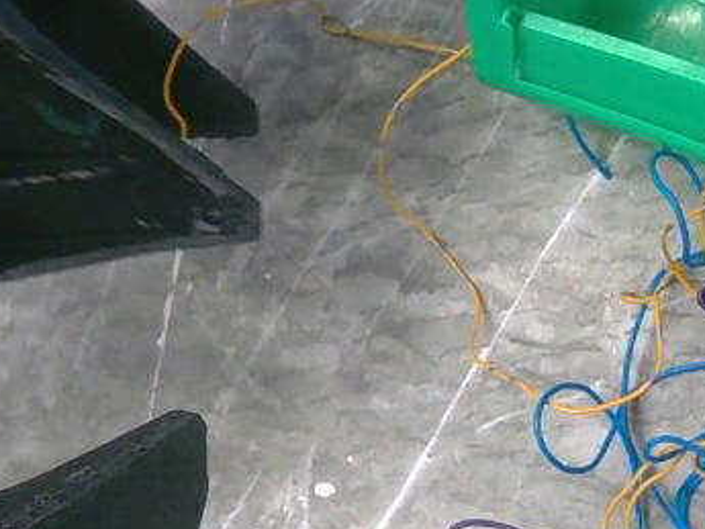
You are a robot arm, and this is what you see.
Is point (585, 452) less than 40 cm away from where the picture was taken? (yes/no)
Yes.
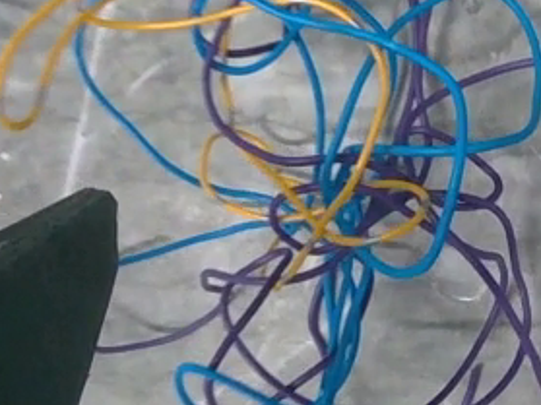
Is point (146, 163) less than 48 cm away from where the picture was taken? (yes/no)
Yes.
